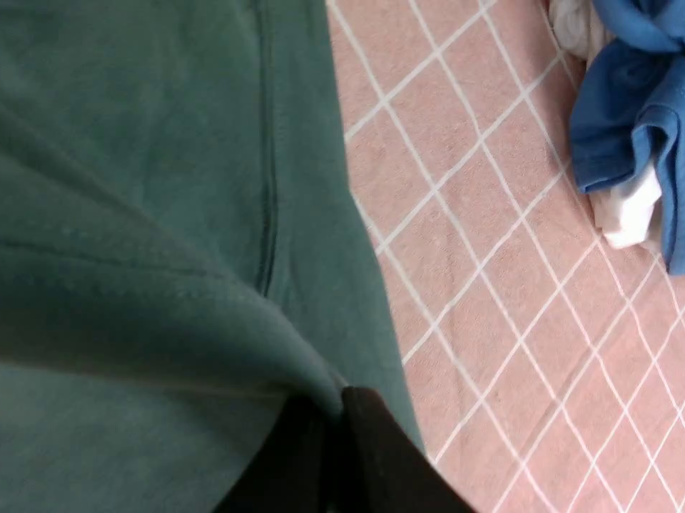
Find the depth of the blue garment at column 676, row 121. Report lengths in cm. Return JSON. Answer: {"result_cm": 31.5}
how far away is the spot at pixel column 413, row 273 from the camera in this shot
Report lengths in cm. Return JSON. Answer: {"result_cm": 31.1}
what depth is the spot at pixel column 666, row 389 at
Report lengths in cm. Return JSON. Answer: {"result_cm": 44.5}
Would you say the spot at pixel column 287, row 257 is behind the spot at pixel column 516, row 226, depth-wise, from the camera's view? Return JSON. Answer: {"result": false}
Is the spot at pixel column 559, row 325 more than 20 centimeters from where the picture was taken? Return JSON. Answer: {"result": true}
